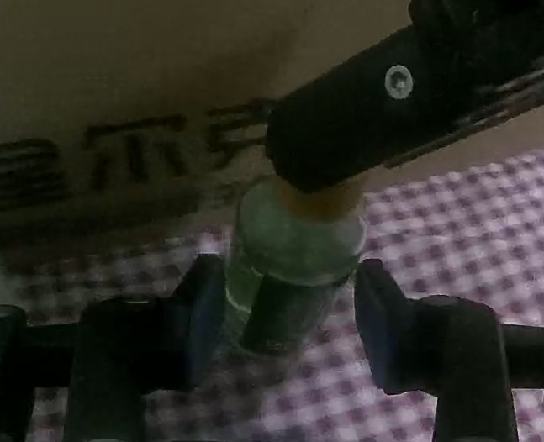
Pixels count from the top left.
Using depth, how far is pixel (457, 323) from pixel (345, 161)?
about 1.3 inches
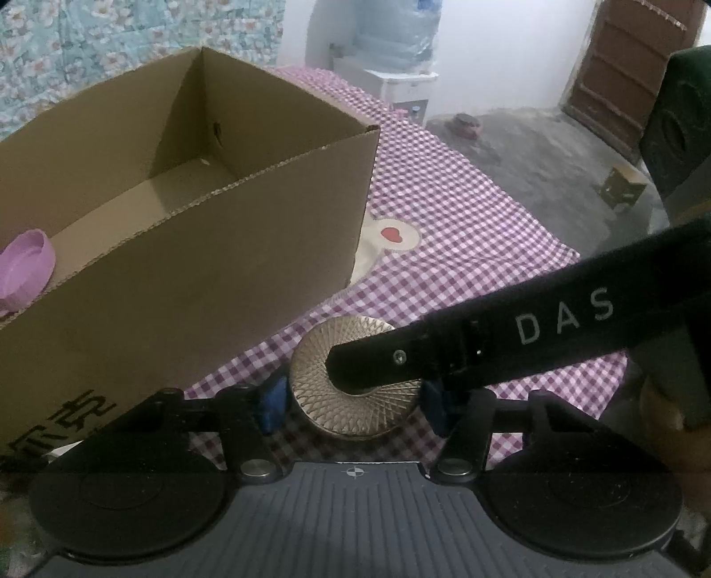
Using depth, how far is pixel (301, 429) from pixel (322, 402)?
about 1.9 inches
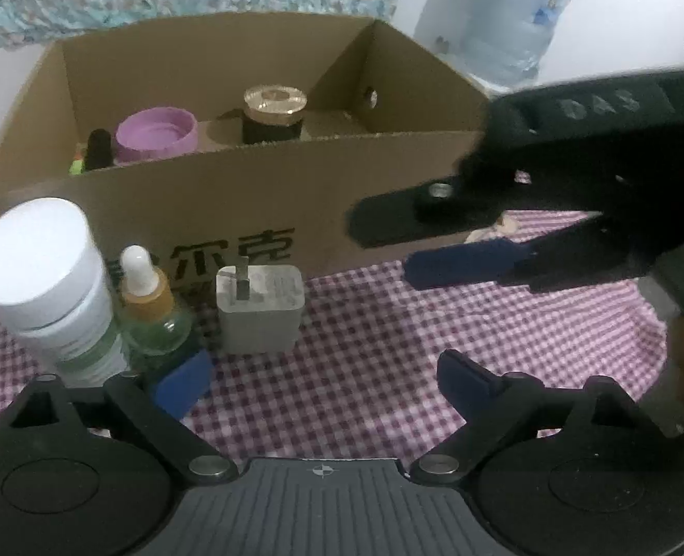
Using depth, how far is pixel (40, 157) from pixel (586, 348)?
about 17.8 inches
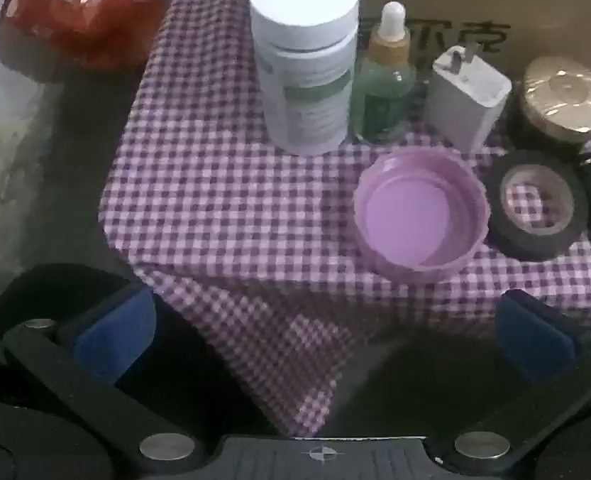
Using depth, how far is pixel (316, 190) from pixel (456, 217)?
about 3.0 inches
